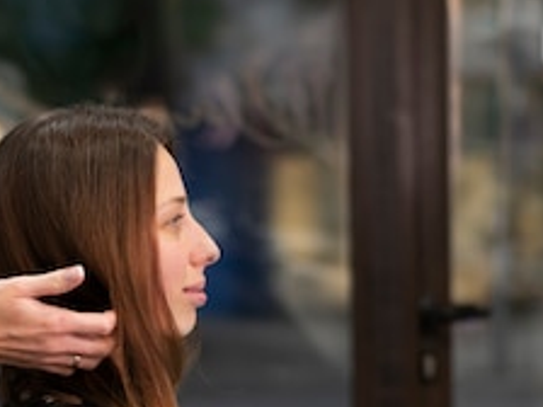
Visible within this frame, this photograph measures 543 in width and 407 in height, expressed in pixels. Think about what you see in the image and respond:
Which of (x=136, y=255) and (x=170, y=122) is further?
(x=170, y=122)

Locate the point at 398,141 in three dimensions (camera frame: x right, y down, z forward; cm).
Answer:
(25, -12, 367)

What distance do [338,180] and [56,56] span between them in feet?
2.02

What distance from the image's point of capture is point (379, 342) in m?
3.72

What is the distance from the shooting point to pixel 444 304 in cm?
372

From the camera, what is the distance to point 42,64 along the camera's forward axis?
144 inches

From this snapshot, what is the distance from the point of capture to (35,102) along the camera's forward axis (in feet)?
12.0

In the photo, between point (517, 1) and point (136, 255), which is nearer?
point (136, 255)

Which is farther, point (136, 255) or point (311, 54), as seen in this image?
point (311, 54)

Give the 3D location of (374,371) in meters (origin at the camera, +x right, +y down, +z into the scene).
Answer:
(0.21, 0.34, 3.72)

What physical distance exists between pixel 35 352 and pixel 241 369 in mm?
2343

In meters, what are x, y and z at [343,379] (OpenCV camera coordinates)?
(0.15, 0.36, 3.74)

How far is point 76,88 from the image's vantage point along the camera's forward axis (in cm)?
366

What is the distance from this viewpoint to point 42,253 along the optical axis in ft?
5.61

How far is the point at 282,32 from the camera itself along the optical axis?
3.69 m

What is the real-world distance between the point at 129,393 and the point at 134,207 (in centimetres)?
18

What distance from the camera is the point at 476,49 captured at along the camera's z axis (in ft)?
12.2

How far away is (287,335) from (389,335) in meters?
0.21

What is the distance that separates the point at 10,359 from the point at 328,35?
2.35m

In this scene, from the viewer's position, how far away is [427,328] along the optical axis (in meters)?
3.72

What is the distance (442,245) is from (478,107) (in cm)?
29
